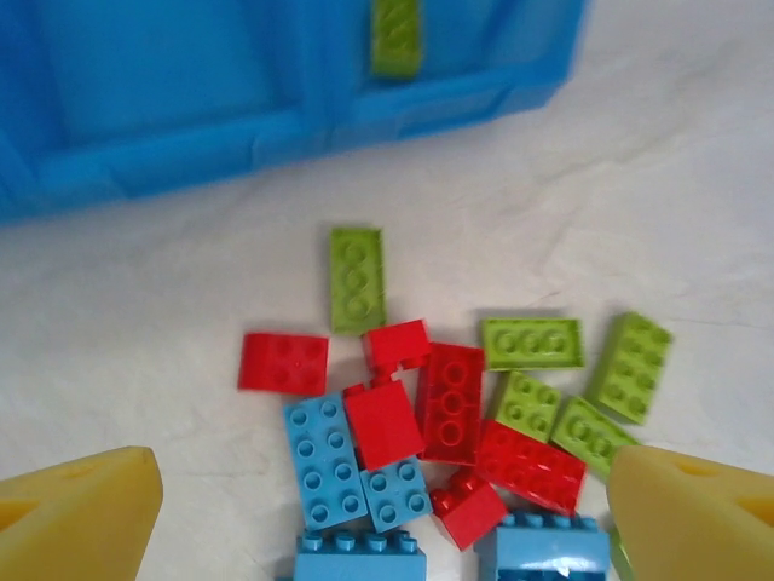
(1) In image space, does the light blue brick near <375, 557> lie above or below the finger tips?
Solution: Below.
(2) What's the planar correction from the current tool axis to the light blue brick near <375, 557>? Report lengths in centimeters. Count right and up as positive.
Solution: (-0.3, -14.0)
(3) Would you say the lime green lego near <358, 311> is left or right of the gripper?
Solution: left
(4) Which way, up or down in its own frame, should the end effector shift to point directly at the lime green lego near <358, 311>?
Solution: down
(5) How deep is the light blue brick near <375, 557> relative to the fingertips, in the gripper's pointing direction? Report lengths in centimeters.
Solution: 7.9
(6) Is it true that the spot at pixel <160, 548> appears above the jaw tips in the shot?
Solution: No.
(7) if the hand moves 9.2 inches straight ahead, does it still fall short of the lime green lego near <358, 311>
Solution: No.
